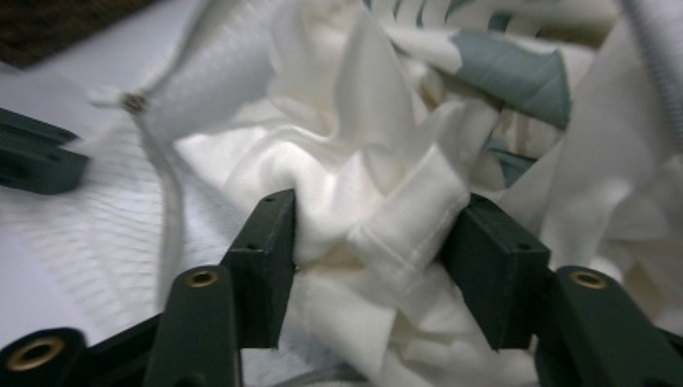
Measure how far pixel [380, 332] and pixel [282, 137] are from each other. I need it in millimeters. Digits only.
80
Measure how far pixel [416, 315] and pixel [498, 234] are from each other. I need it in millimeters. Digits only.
30
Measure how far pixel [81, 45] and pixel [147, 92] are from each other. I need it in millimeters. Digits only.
77
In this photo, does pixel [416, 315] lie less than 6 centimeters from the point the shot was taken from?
No
